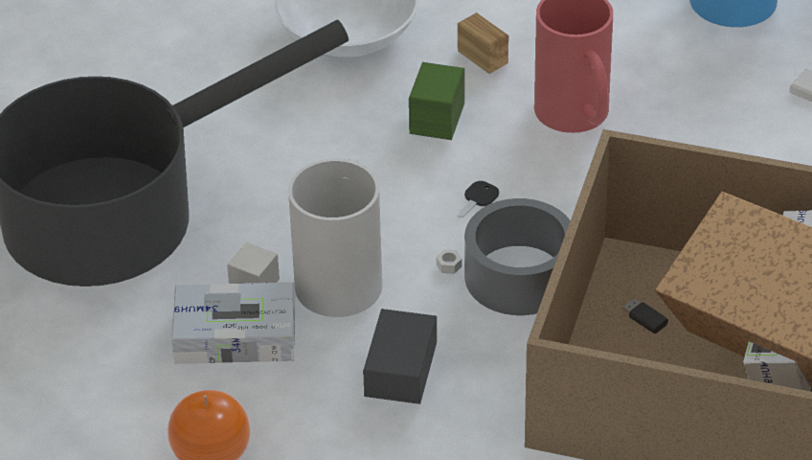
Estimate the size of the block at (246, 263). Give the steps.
Physical size ≈ 4.3 cm
Edges: (228, 263), (278, 263)
Apparent size = 278 - 228 = 50 px
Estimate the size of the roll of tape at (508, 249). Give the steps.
Physical size ≈ 10.3 cm
Edges: (488, 307), (527, 198)
Apparent size = √((527 - 488)² + (307 - 198)²) = 116 px
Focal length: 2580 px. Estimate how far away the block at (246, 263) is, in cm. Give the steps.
Distance from the camera = focal length · physical size / apparent size = 2580 · 4.3 / 50 = 221.9 cm
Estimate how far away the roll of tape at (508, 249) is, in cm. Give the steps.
Distance from the camera = focal length · physical size / apparent size = 2580 · 10.3 / 116 = 229.1 cm
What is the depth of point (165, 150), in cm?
229.2
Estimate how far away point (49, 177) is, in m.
2.315
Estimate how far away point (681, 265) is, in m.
2.071
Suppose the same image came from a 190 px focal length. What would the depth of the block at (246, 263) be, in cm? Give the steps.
Distance from the camera = focal length · physical size / apparent size = 190 · 4.3 / 50 = 16.3 cm
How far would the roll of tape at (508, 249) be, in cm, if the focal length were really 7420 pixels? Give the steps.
Distance from the camera = focal length · physical size / apparent size = 7420 · 10.3 / 116 = 658.8 cm
